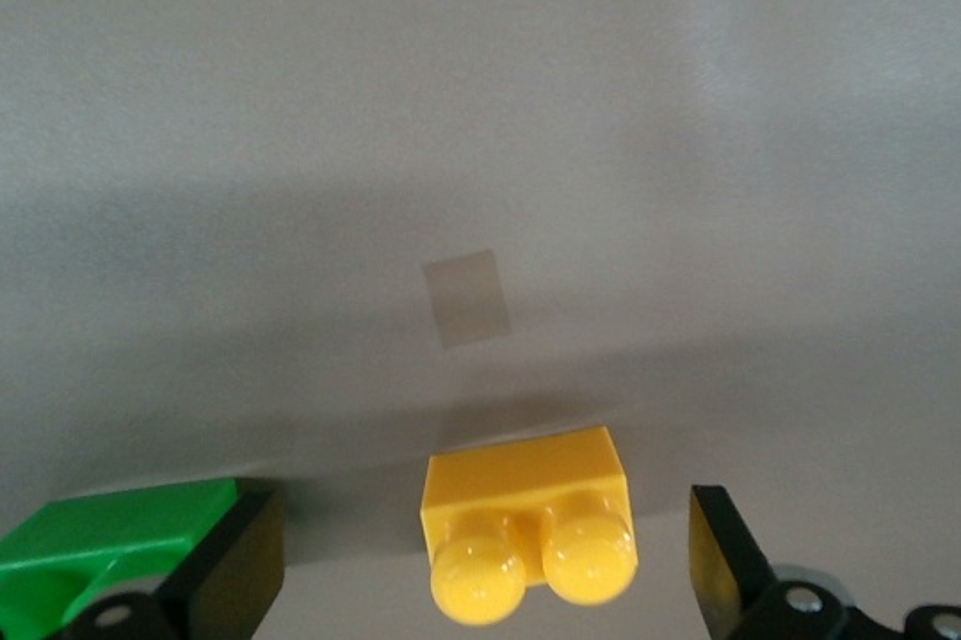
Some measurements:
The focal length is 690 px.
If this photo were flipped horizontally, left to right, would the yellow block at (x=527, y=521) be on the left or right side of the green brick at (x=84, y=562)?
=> Left
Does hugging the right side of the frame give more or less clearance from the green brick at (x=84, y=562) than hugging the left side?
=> More
